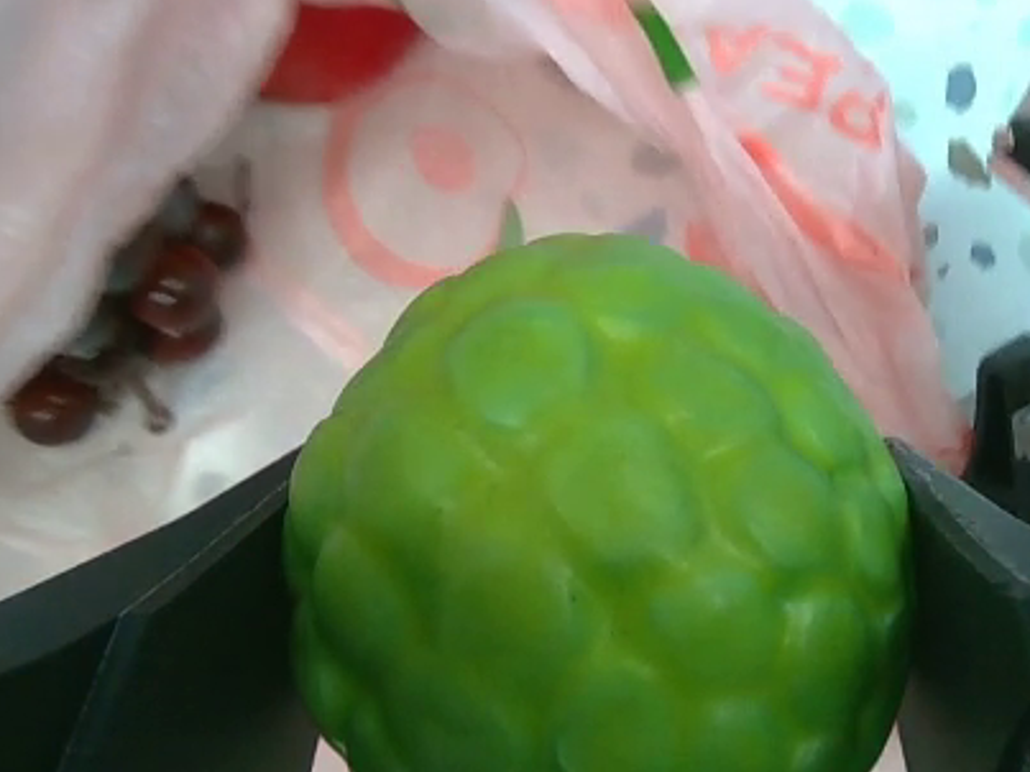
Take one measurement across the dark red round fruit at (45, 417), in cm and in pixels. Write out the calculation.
Real span ≈ 1.9 cm
Endpoints: (26, 437), (82, 381)
Apparent span = √((82 − 26)² + (437 − 381)²) = 79 px
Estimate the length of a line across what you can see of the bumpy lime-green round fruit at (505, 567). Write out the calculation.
Real span ≈ 6.6 cm
Endpoints: (290, 567), (906, 567)
Apparent span = 906 − 290 = 616 px
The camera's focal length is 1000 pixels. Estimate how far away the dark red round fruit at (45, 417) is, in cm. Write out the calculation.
Distance = focal length × real span ÷ apparent span = 1000 × 1.9 ÷ 79 = 24.1 cm
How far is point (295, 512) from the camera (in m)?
0.107
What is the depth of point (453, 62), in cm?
29.4
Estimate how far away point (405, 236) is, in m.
0.286
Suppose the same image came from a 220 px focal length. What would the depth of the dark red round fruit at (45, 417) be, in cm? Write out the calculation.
Distance = focal length × real span ÷ apparent span = 220 × 1.9 ÷ 79 = 5.3 cm
